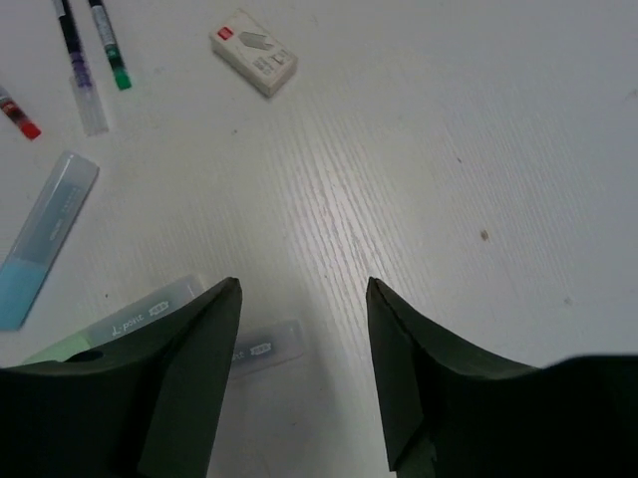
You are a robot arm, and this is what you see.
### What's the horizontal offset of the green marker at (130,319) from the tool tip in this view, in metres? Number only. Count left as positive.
+0.117

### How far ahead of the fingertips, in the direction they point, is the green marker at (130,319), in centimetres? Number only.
3.9

